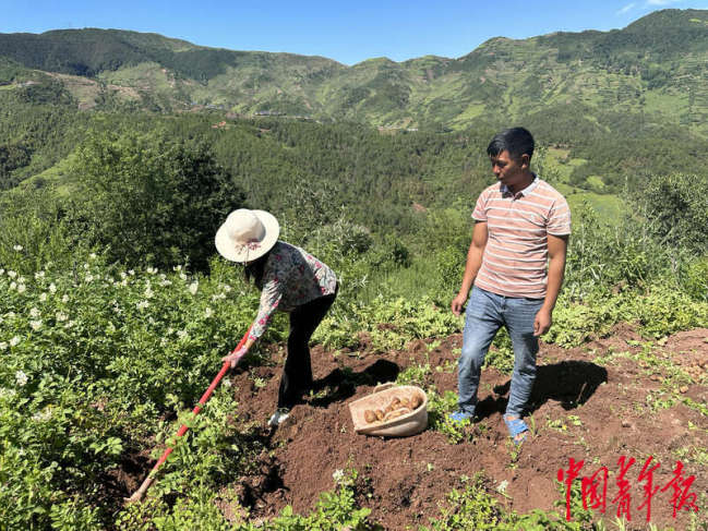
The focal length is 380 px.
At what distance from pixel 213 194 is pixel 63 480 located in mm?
28070

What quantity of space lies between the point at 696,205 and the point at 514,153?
4503 centimetres

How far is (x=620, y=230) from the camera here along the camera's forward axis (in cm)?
739

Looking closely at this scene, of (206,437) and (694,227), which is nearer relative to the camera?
(206,437)

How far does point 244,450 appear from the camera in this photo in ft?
9.90

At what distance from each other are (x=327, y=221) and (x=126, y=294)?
24.1m

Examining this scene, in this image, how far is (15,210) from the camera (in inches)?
755

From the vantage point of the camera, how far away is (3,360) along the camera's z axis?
2968 mm

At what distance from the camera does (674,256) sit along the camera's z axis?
6.71 meters

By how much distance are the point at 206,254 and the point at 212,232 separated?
169 cm

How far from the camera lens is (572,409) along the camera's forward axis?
3337mm

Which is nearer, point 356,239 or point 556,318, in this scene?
point 556,318

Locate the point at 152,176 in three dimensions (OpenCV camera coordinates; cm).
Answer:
(-1175, -520, 2234)

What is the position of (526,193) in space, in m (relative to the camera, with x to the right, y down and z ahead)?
(1.14, -0.48, 2.55)

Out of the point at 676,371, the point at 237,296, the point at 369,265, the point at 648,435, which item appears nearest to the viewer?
the point at 648,435

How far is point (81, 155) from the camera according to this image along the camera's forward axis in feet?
65.3

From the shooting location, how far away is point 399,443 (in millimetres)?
3110

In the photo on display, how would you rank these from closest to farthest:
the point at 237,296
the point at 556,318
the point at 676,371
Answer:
the point at 676,371 → the point at 556,318 → the point at 237,296

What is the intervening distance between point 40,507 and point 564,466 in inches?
129

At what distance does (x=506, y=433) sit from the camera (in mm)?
3189

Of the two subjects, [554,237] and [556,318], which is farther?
[556,318]

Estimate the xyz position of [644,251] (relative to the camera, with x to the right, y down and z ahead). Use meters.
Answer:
(5.06, -0.25, 6.71)

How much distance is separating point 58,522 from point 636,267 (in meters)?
7.51
